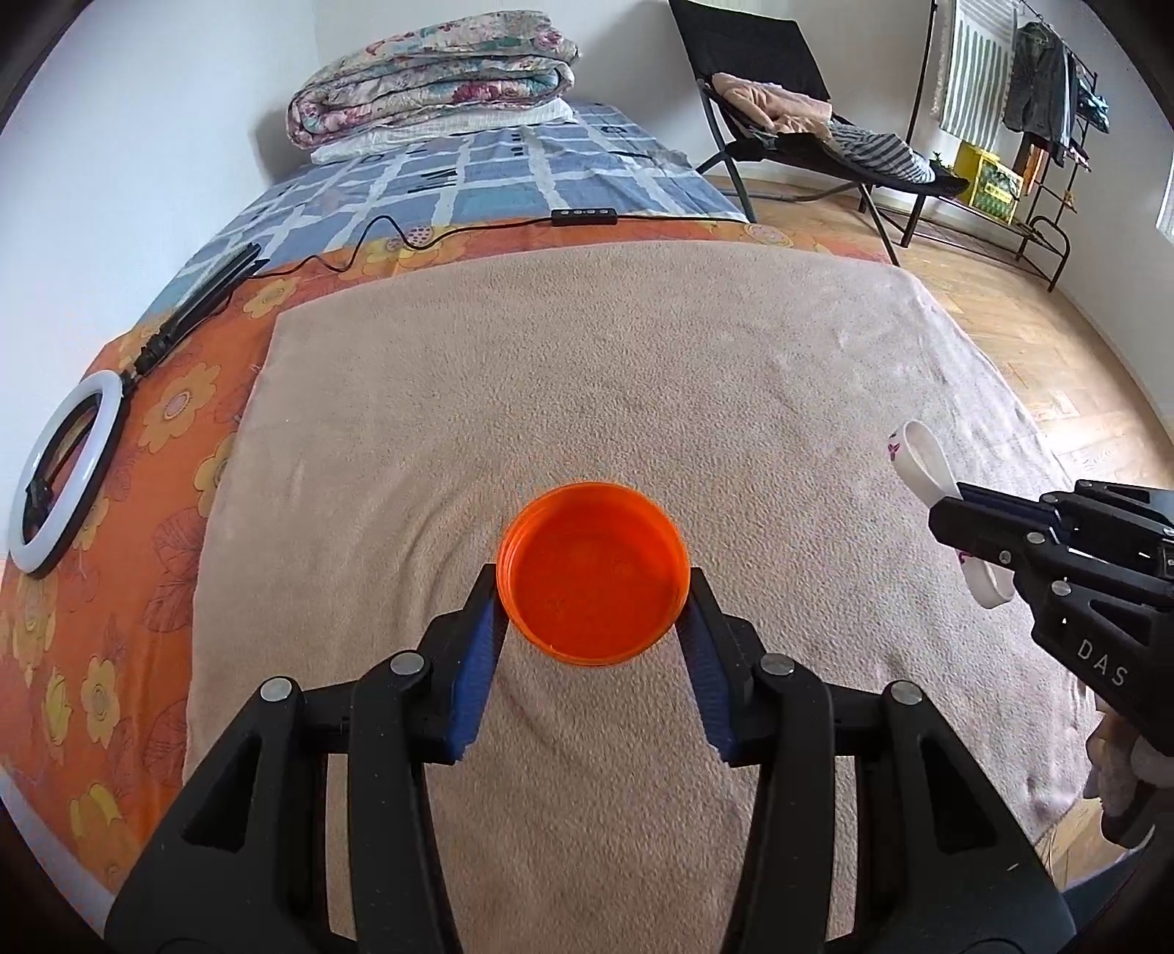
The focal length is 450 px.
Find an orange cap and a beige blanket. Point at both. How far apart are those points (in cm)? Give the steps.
Orange cap: pixel (593, 564), depth ≈ 11.3 cm
Beige blanket: pixel (735, 382), depth ≈ 26.1 cm
Offset in the image plane ≈ 11.5 cm
Depth offset = 26.1 - 11.3 = 14.8 cm
Distance = √(offset in the image plane² + depth offset²) = √(11.5² + 14.8²) = 18.7 cm
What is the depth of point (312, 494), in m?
0.206
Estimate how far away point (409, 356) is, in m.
0.267
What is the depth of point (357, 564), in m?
0.185
